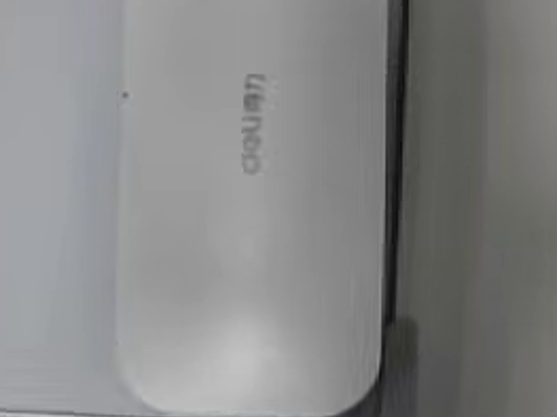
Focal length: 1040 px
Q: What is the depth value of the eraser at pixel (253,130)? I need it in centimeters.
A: 24.1 cm
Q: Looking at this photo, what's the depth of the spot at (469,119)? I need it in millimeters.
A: 274 mm
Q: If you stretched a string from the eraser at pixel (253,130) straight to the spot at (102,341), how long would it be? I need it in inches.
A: 2.7 in
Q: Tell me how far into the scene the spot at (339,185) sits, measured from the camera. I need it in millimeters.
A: 237 mm
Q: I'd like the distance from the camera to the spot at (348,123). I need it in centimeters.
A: 24.0 cm
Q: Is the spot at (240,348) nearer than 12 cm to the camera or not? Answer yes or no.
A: no
